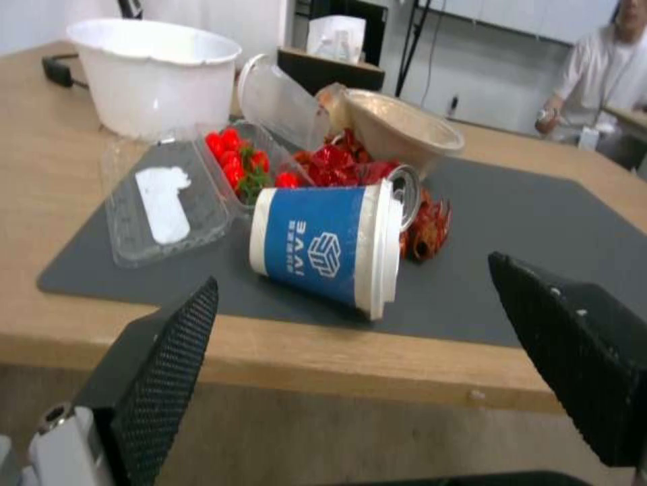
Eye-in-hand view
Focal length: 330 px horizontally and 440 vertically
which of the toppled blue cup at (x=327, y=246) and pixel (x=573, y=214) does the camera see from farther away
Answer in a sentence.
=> Between pixel (x=573, y=214) and the toppled blue cup at (x=327, y=246), the one that lies farther from the camera is pixel (x=573, y=214).
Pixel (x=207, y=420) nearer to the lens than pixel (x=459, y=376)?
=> No.
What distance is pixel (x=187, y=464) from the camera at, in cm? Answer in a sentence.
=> From the look of it, pixel (x=187, y=464) is 88 cm from the camera.
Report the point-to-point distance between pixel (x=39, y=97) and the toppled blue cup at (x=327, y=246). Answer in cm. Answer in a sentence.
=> Pixel (x=39, y=97) and the toppled blue cup at (x=327, y=246) are 52 cm apart.
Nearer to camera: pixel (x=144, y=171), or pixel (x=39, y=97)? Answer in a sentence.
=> Comparing how far pixel (x=144, y=171) and pixel (x=39, y=97) are from the camera, the nearer is pixel (x=144, y=171).
